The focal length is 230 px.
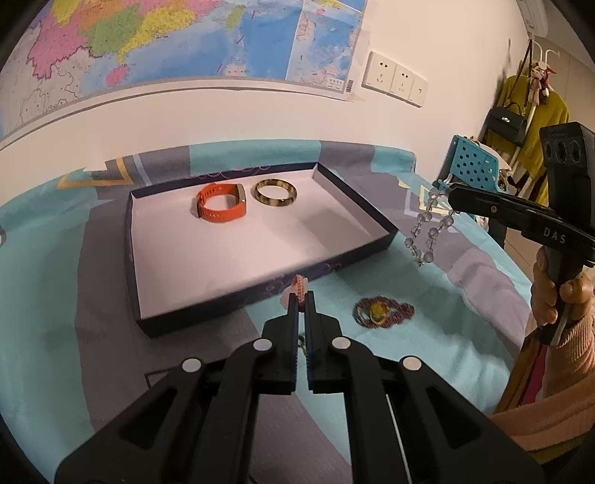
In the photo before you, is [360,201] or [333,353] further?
[360,201]

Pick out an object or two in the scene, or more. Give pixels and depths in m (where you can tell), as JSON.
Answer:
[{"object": "shallow dark box lid", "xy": [372, 227], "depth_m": 0.307}, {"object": "orange watch band", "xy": [219, 208]}, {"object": "gold bangle", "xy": [275, 193]}, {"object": "clear bead bracelet", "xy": [427, 231]}, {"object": "dark purple bead string", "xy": [383, 311]}]

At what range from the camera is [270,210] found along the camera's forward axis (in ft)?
0.972

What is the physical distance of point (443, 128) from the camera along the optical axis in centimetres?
62.7

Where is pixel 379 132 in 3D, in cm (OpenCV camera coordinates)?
(20.2, -27.2, 50.7)

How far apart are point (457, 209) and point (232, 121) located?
0.345 m

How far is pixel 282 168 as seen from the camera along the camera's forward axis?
1.124 ft

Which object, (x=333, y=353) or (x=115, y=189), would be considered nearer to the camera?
(x=333, y=353)

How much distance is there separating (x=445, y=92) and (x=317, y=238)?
2.277ft

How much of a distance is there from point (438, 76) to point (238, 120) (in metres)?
0.597

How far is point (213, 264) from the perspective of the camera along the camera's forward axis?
214 mm

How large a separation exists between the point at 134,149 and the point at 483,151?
1039 millimetres

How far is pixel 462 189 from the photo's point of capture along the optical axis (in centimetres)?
14.0

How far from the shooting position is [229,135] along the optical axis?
1.135 feet

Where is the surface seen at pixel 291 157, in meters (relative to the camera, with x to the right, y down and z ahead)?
(-0.015, -0.155, 0.412)

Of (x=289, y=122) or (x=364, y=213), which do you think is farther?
(x=289, y=122)

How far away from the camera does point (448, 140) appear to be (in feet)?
2.291

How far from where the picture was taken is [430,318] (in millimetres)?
215
